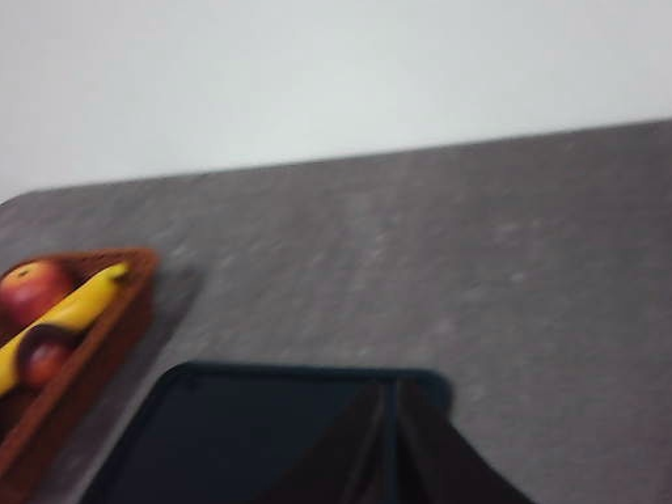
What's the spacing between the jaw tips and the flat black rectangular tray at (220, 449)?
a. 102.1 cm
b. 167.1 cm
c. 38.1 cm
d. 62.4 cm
c. 38.1 cm
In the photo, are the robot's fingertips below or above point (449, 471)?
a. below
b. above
b. above
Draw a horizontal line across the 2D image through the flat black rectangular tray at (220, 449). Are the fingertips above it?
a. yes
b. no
a. yes
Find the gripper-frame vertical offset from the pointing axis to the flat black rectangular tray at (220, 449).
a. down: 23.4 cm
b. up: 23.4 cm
a. down: 23.4 cm
